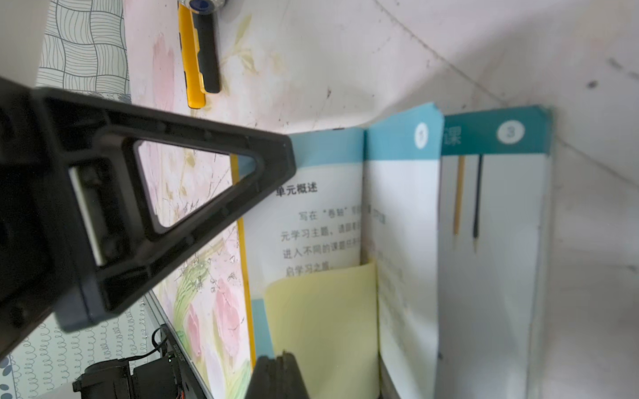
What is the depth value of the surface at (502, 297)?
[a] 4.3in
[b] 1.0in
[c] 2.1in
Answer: a
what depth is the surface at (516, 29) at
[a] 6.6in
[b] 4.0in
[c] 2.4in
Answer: b
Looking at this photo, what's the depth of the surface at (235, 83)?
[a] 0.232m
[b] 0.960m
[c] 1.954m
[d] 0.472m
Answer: a
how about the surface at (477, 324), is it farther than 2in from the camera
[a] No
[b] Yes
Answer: b
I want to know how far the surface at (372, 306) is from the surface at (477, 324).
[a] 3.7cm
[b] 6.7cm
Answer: a
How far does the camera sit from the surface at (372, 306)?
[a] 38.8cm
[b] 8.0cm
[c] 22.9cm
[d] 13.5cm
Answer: d
